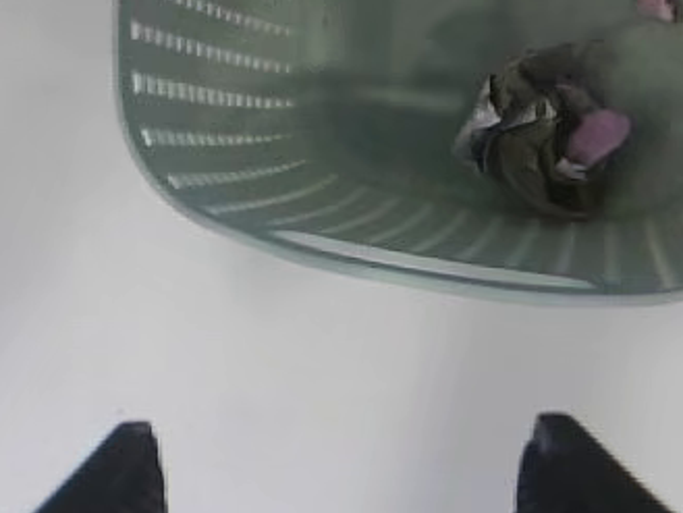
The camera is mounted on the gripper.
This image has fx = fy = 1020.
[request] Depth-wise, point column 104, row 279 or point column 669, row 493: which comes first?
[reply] Point column 669, row 493 is in front.
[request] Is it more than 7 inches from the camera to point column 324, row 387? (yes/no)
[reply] Yes.
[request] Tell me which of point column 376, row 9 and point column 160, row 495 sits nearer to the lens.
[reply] Point column 160, row 495, it seems.
